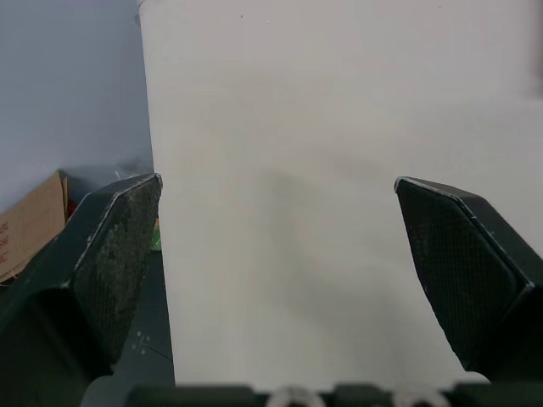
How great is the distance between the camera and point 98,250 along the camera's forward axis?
0.199 ft

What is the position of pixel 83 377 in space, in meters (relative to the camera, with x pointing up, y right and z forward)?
(-0.035, -0.037, 0.065)

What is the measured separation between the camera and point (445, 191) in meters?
0.078

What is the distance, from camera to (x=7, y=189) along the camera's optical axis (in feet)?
2.766

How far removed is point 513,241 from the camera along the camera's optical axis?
6.2cm

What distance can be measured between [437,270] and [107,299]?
0.073 meters

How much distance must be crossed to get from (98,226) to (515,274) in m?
0.076

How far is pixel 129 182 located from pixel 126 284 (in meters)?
0.027

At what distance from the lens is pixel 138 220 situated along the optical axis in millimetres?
81

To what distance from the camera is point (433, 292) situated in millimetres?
80

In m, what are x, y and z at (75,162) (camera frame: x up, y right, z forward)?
(0.099, -0.494, 0.824)

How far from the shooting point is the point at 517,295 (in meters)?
0.056

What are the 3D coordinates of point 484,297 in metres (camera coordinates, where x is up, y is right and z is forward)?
(-0.018, 0.041, 0.063)

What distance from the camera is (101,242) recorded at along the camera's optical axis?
6.2 cm

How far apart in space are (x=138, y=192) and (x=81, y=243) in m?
0.025

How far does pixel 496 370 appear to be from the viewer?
63mm
